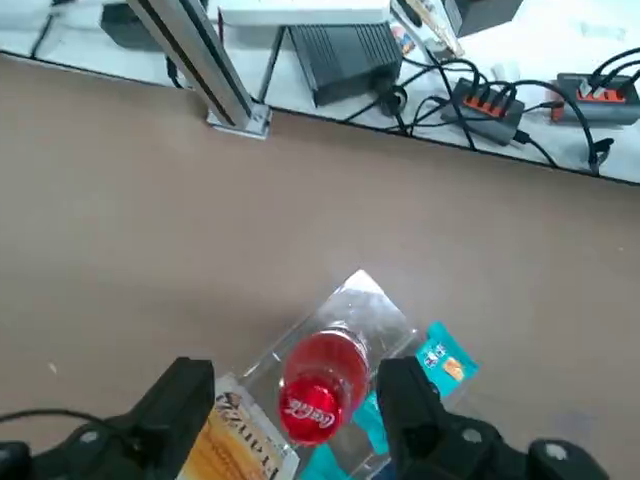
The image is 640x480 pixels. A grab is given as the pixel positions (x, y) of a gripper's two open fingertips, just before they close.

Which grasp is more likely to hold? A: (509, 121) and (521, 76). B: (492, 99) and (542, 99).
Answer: A

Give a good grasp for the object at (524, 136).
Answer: [[507, 74], [524, 120]]

